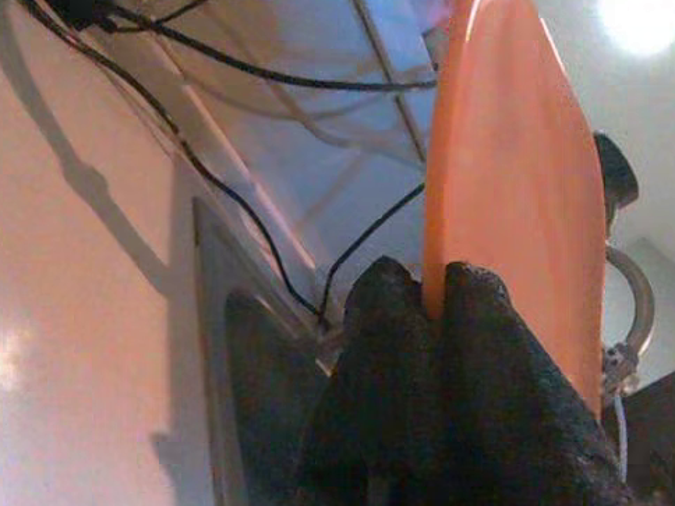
<question>what is distance of point column 3, row 183 to the camera
Use mm. Answer in JSON.</question>
<answer>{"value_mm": 239}</answer>
<question>Which is more close to camera, point column 162, row 74 or point column 142, row 250? Answer in JSON.</question>
<answer>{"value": "point column 142, row 250"}</answer>
<question>How far from the camera would you say point column 583, row 205 is? Use mm. Answer in JSON.</question>
<answer>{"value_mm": 212}</answer>
<question>In this image, which is closer: point column 193, row 151 or point column 515, row 131? Answer in JSON.</question>
<answer>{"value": "point column 515, row 131"}</answer>
<question>Tell me how far into the scene point column 233, row 57 sits, measured from the camera. Use mm. Answer in JSON.</question>
<answer>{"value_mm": 463}</answer>
